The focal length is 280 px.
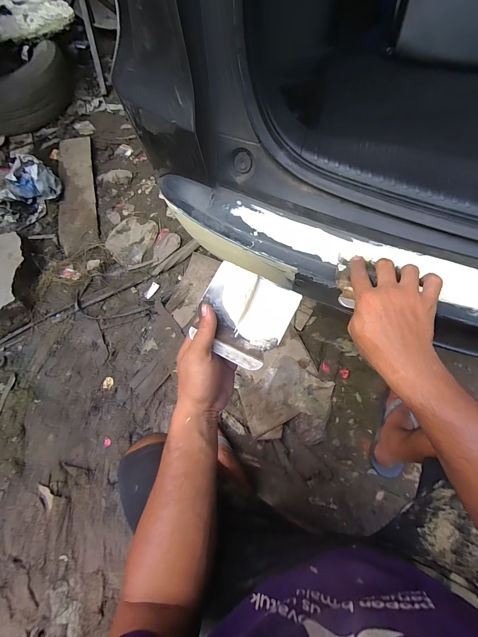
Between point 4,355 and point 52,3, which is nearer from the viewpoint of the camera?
point 4,355

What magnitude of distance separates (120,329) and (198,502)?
0.833 metres

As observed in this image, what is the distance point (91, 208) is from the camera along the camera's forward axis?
123.1 cm

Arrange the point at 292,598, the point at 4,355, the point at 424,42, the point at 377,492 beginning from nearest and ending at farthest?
the point at 292,598, the point at 424,42, the point at 377,492, the point at 4,355

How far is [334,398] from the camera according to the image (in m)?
0.913

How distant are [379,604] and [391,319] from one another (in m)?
0.287

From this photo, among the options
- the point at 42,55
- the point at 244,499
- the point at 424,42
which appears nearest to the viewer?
the point at 244,499

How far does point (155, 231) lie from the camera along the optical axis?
1.194 metres

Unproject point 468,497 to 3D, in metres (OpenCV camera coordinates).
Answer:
(0.246, 0.191, 0.298)

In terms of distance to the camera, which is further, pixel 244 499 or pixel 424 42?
pixel 424 42

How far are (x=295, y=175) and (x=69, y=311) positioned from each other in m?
0.978

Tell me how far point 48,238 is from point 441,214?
134.0 centimetres

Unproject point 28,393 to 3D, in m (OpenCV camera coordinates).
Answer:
(-0.707, 0.252, 0.935)

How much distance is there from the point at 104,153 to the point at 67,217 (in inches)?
17.58

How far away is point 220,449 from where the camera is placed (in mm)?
781

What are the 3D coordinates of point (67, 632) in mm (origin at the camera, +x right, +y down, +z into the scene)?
(-440, 804, 713)

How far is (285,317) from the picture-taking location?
0.358 m

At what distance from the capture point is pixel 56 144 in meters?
1.388

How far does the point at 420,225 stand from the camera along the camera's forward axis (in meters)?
0.390

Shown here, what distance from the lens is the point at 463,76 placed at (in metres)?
0.535

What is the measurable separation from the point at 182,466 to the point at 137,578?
132mm

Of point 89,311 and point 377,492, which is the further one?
point 89,311

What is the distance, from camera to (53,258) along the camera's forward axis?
1131 mm
